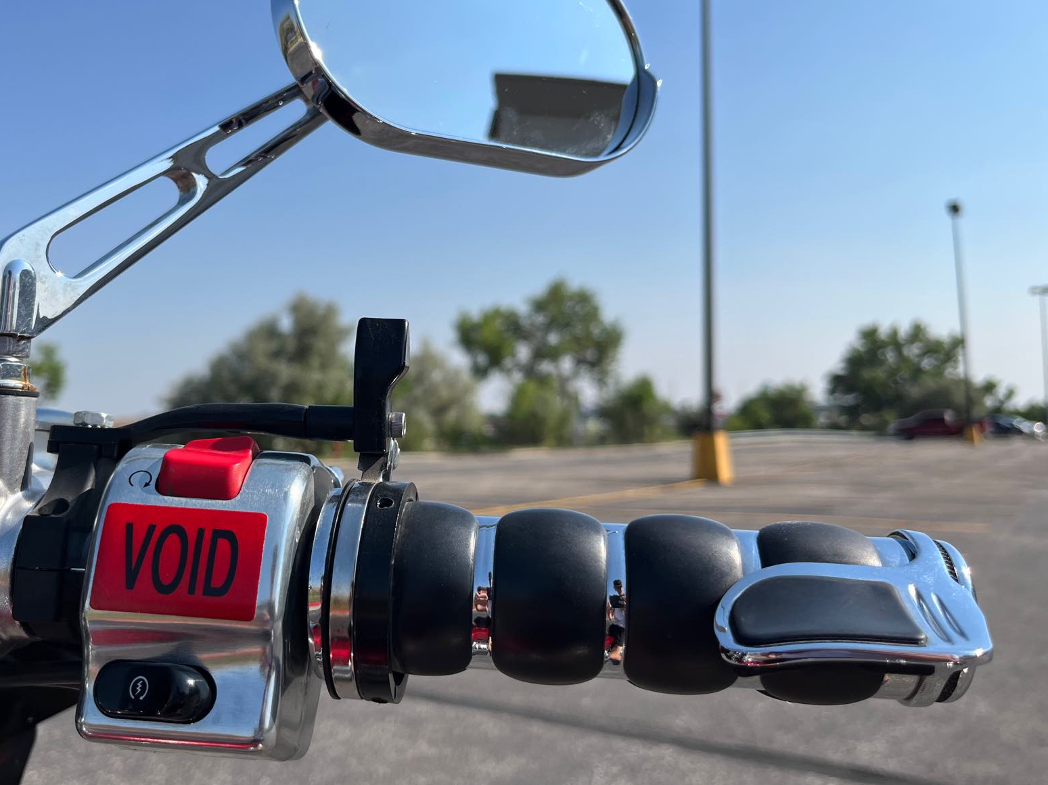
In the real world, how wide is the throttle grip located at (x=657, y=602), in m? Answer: 0.038m
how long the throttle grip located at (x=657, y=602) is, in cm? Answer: 15.0cm
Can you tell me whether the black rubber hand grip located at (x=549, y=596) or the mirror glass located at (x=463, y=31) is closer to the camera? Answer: The black rubber hand grip
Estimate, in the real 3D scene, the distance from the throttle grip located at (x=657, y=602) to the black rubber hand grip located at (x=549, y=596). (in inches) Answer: 0.9in
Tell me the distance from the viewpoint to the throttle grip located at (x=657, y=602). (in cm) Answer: 28.4cm
